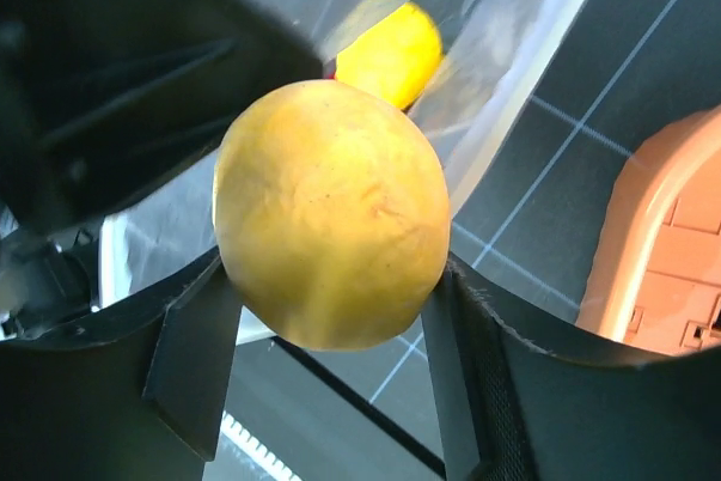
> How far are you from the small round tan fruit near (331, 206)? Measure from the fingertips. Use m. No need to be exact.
about 0.06 metres
